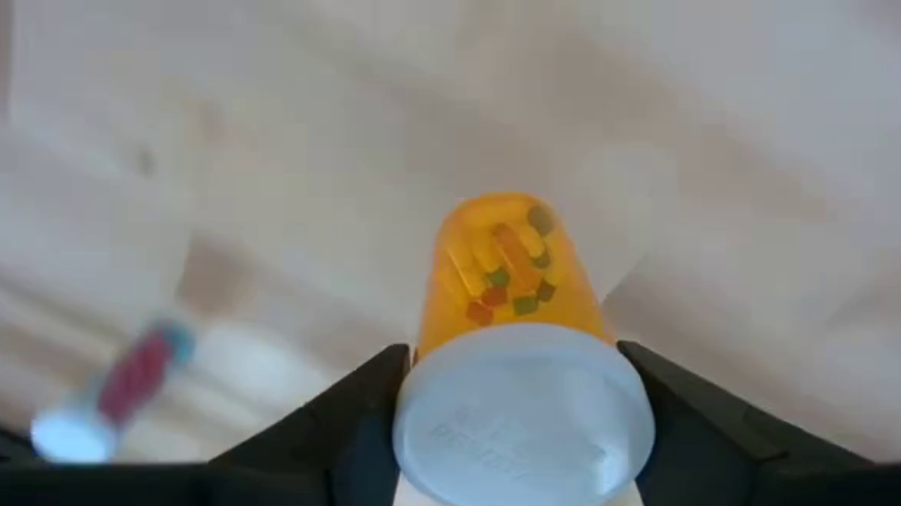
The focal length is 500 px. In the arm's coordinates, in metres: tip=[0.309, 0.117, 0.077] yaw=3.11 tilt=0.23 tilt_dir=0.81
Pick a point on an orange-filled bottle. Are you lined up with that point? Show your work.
Orange-filled bottle: pixel (525, 423)
Spot straight below the gripper: (508, 364)
Gap right in the picture ≈ 0.005 m
Gap up in the picture ≈ 0.009 m (as if seen from straight overhead; perspective puts the point's pixel below the landing spot)
Picture right, in the arm's axes = (cos(yaw), sin(yaw)) = (cos(3.11), sin(3.11)) = (-1.000, 0.032)
Picture up, in the arm's axes = (-sin(yaw), cos(yaw)) = (-0.032, -1.000)
Move = gap right × picture right + gap up × picture up = 0.005 × (-1.000, 0.032) + 0.009 × (-0.032, -1.000) = (-0.005, -0.009) m
New position = tip + move = (0.309, 0.117) + (-0.005, -0.009) = (0.304, 0.108) m
Distance to move = √((-0.005)² + (-0.009)²) = 0.010 m
Lined up (within 0.02 m)? 0.010 < 0.02, so yes
